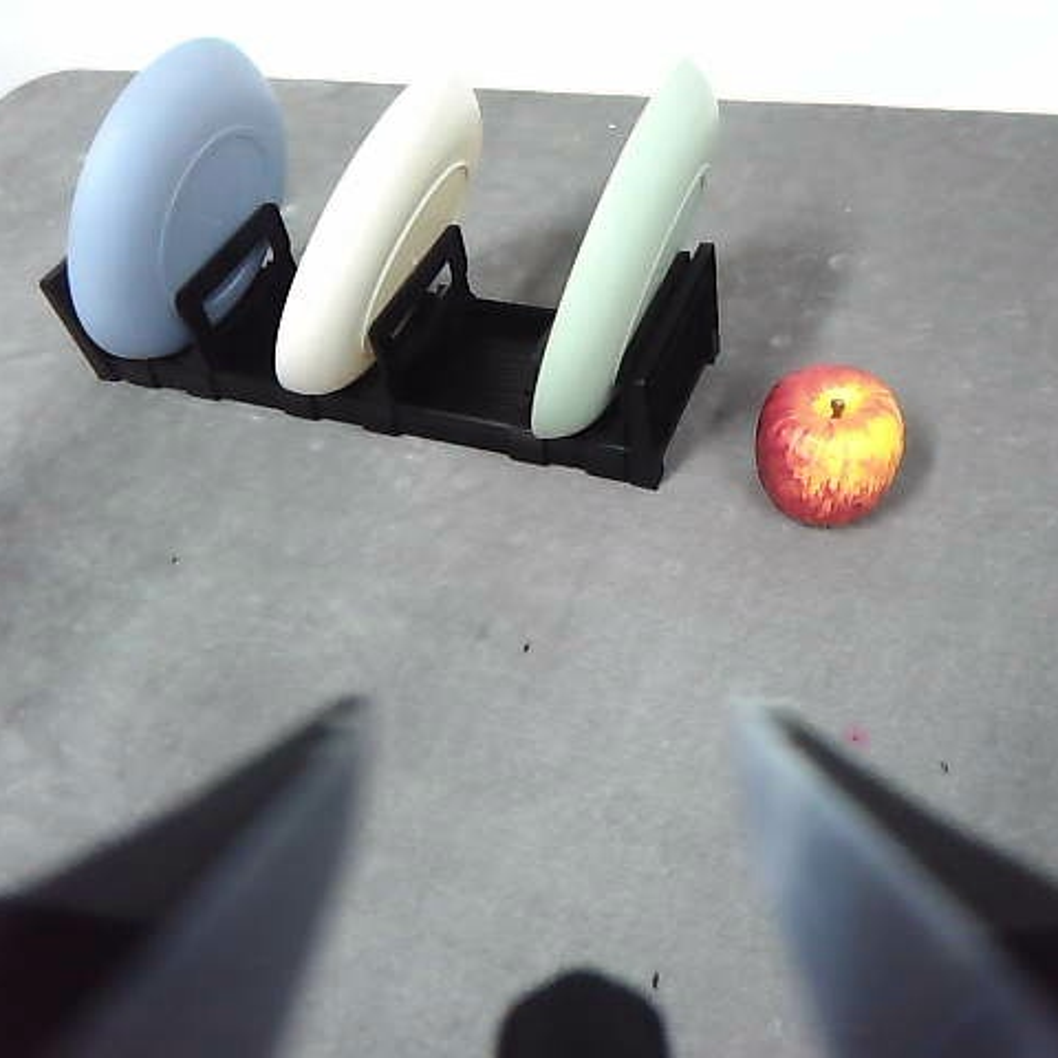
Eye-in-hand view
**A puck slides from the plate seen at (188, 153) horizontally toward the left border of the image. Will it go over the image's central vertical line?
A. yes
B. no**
B.

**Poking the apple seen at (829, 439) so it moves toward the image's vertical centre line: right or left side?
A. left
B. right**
B.

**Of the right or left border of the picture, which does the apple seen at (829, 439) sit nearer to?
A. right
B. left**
A.

